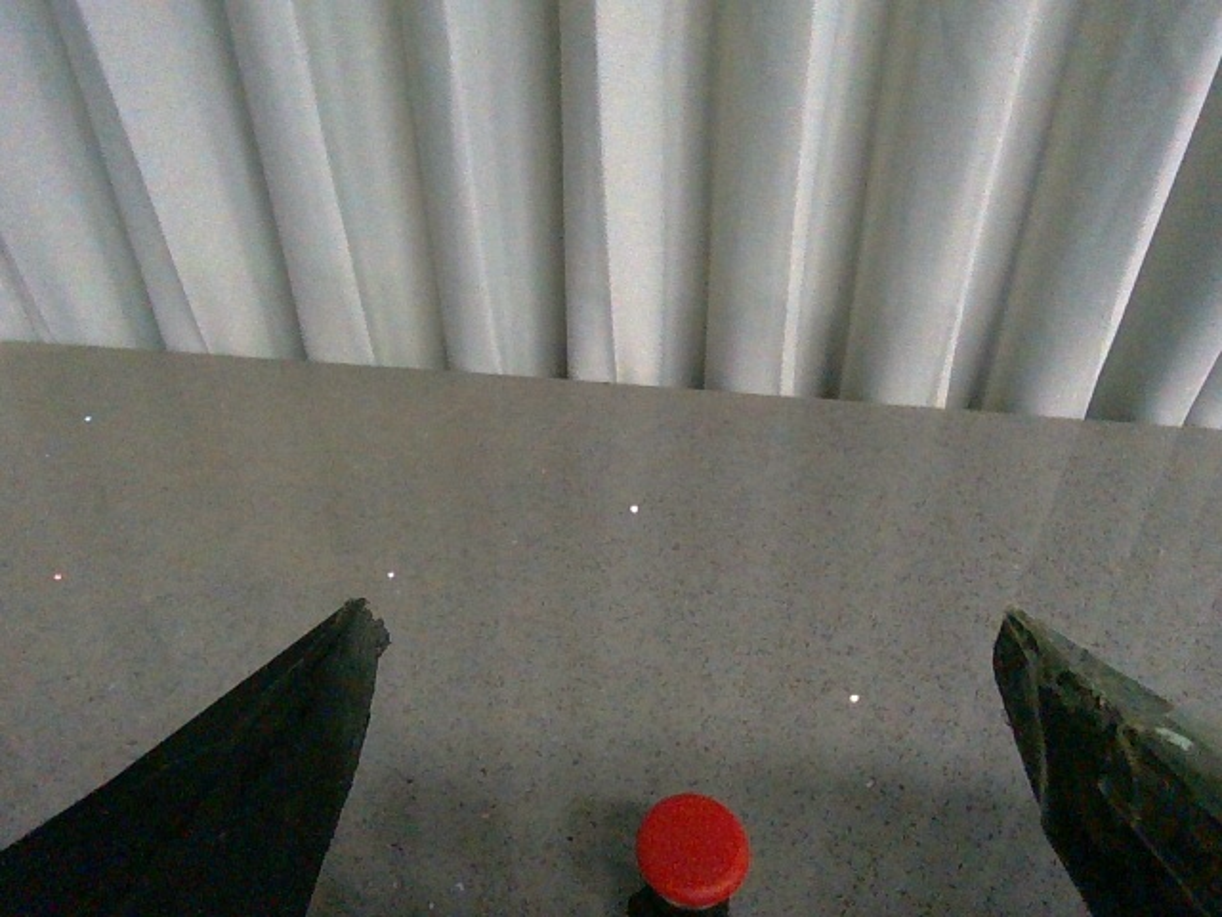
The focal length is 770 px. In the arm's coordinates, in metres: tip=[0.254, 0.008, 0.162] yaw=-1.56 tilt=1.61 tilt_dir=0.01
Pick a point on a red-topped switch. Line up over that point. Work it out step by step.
Red-topped switch: pixel (692, 845)
Where the gripper would land: below the picture
Offset right in the picture ≈ 0.020 m
Offset up in the picture ≈ 0.070 m
Picture right, in the arm's axes = (cos(yaw), sin(yaw)) = (cos(-1.56), sin(-1.56)) = (0.011, -1.000)
Picture up, in the arm's axes = (-sin(yaw), cos(yaw)) = (1.000, 0.011)
Move = offset right * picture right + offset up * picture up = 0.020 * (0.011, -1.000) + 0.070 * (1.000, 0.011) = (0.070, -0.019) m
Goal = tip + move = (0.254, 0.008) + (0.070, -0.019) = (0.324, -0.011) m
Distance to move = sqrt(0.070^2 + (-0.019)^2) = 0.073 m
Lined up before moving (within 0.02 m)? 0.073 >= 0.02, so no
